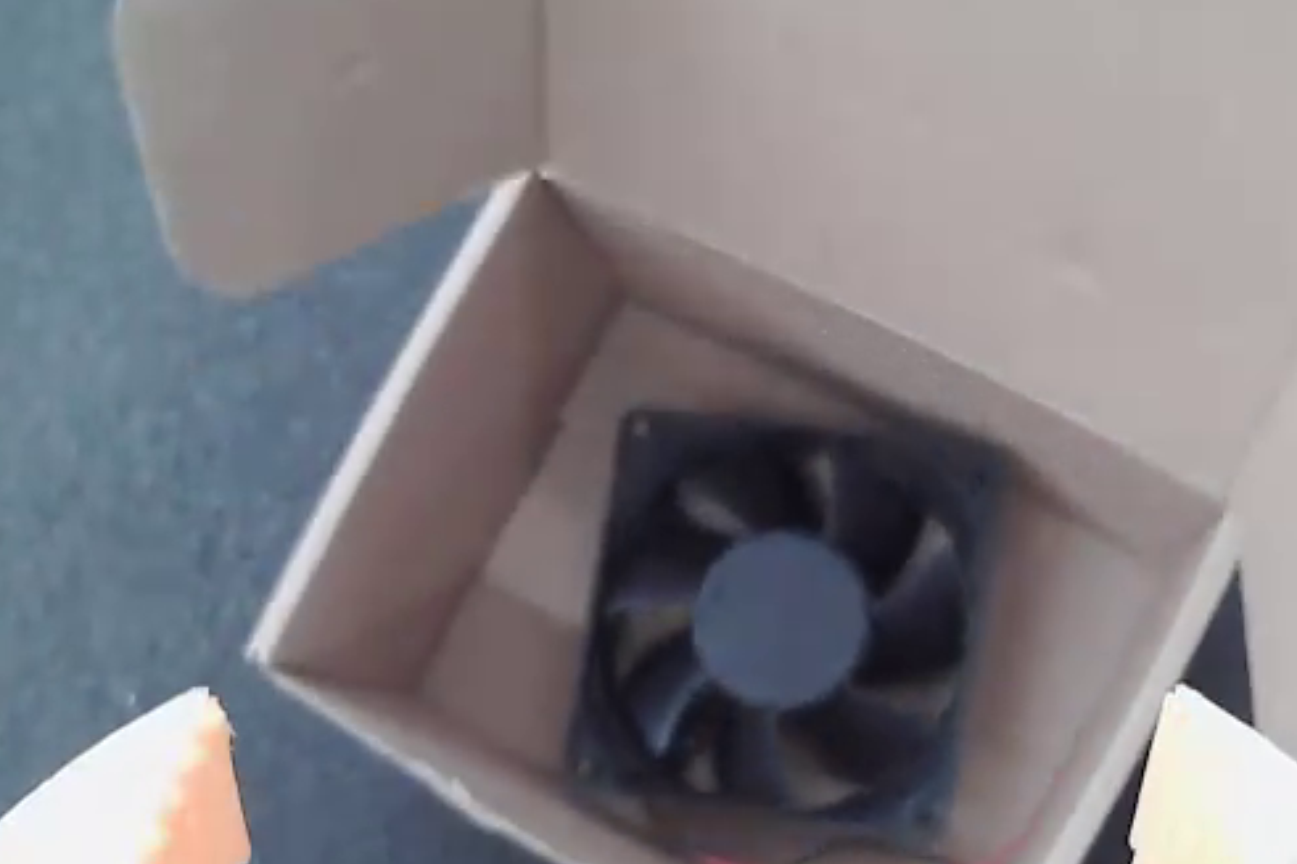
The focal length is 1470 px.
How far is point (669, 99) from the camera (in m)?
0.275
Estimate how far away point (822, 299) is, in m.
0.297
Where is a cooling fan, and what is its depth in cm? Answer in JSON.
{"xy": [783, 619], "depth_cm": 34.0}
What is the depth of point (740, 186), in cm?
28.3
